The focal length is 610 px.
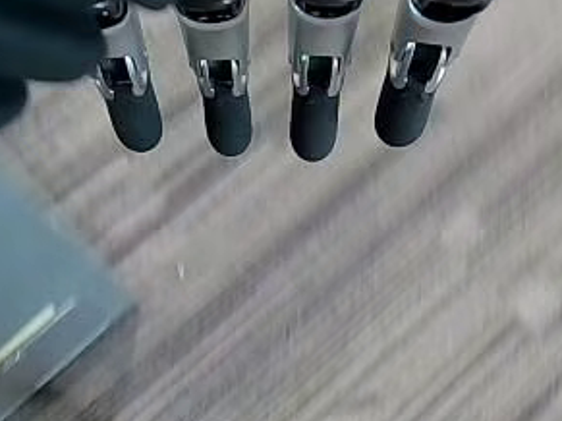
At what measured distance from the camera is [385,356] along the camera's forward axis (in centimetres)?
58.1

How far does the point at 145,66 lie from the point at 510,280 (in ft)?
1.801

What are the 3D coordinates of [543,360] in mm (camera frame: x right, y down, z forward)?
(256, 146, 588)

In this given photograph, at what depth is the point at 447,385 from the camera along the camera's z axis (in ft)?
1.885

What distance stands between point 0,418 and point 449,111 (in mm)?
534

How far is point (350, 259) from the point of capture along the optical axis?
61.2cm

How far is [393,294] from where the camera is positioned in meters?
0.602

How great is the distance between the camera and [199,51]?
0.128 m

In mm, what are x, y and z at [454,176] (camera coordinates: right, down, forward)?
(180, -33, 648)

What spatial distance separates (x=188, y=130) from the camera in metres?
0.651

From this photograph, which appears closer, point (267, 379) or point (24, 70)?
point (24, 70)

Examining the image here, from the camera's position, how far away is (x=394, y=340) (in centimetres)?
58.6

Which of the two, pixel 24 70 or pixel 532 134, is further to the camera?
pixel 532 134

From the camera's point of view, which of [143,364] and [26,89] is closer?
[26,89]

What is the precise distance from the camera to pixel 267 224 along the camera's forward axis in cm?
62.1

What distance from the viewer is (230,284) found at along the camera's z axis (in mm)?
598

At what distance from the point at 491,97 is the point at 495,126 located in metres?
0.034

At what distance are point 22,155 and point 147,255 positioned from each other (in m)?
0.169

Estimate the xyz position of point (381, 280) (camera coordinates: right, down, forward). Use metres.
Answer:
(0.100, 0.071, 0.606)

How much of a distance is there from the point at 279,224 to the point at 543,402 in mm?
310

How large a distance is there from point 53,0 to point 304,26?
59 mm
